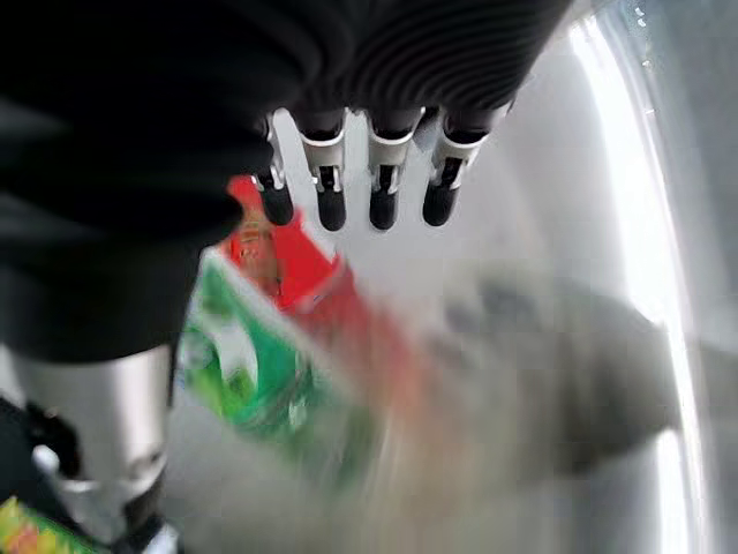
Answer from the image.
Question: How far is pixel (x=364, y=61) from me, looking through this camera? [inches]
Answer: approximately 2.6 inches

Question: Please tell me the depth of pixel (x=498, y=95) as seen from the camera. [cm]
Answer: approximately 8.3 centimeters

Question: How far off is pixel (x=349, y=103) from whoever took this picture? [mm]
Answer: approximately 80 millimeters

